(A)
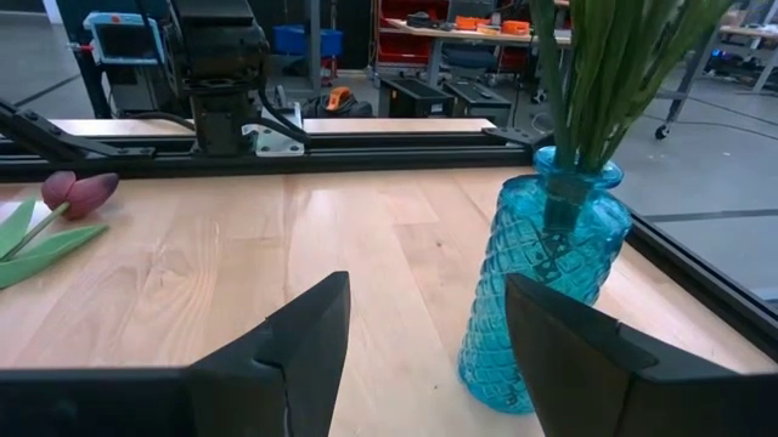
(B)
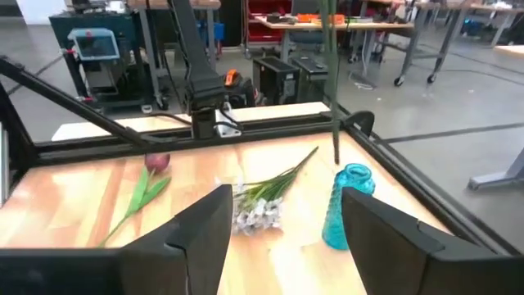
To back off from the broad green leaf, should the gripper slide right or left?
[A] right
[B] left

[A] right

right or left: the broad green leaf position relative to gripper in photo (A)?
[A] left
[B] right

[A] left

